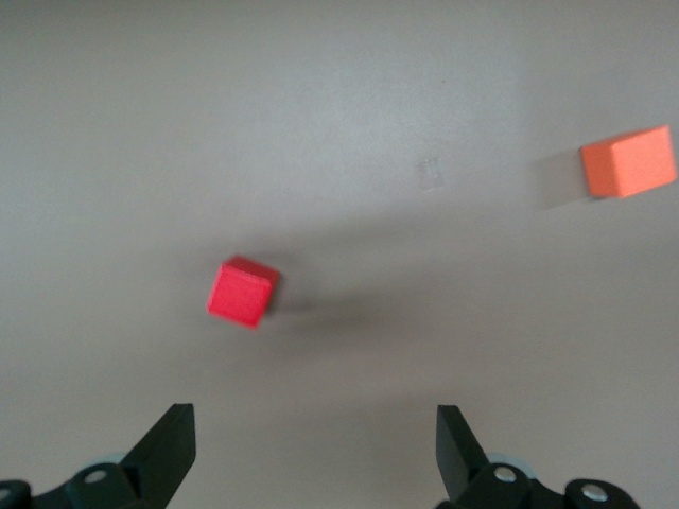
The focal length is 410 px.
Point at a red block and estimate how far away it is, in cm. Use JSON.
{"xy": [244, 286], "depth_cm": 37.7}
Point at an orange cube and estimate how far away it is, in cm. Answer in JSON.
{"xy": [630, 163], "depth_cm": 35.3}
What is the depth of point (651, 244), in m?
0.416
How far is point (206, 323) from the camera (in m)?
0.429
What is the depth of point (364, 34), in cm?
37.5
